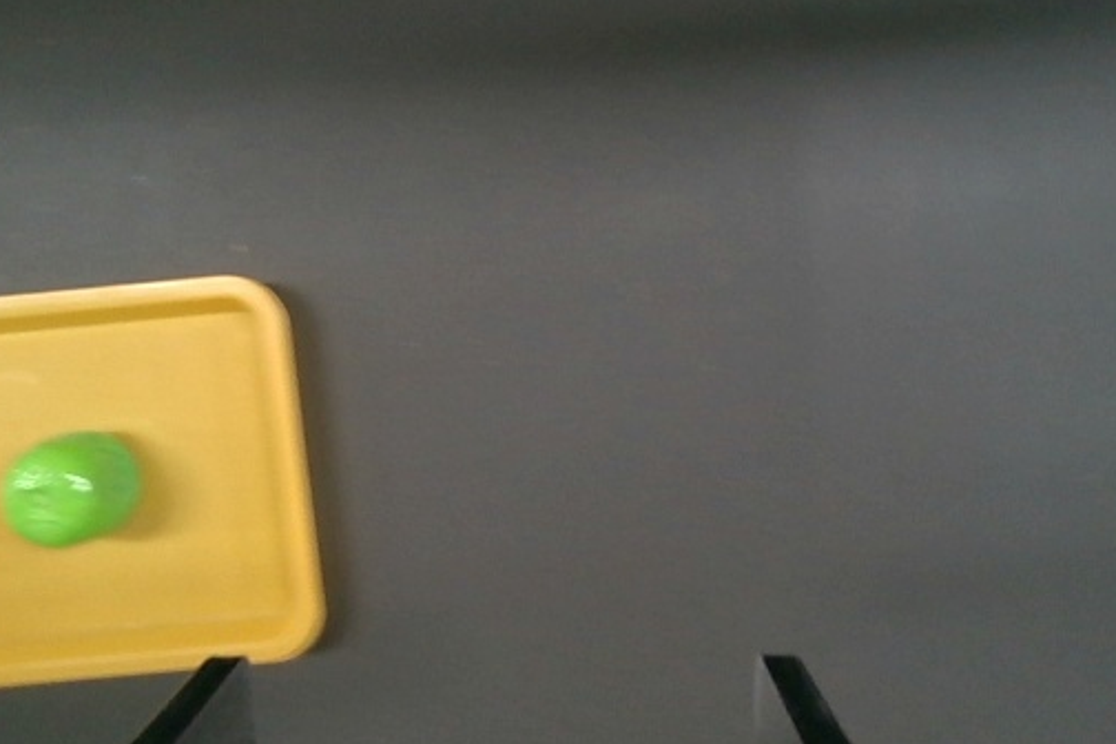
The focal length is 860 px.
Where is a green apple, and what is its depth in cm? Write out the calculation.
Location: (74, 490)
Endpoints: (55, 440), (88, 538)
Size in pixels = √((88 - 55)² + (538 - 440)²) = 103 px
Physical size ≈ 6.7 cm
Depth = focal length · physical size / size in pixels = 860 · 6.7 / 103 = 55.9 cm
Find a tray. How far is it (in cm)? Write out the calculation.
Location: (180, 368)
Endpoints: (46, 292), (82, 676)
Size in pixels = √((82 - 46)² + (676 - 292)²) = 386 px
Physical size ≈ 26.9 cm
Depth = focal length · physical size / size in pixels = 860 · 26.9 / 386 = 59.9 cm
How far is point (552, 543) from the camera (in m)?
0.612
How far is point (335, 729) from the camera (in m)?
0.621
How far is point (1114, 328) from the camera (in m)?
0.606
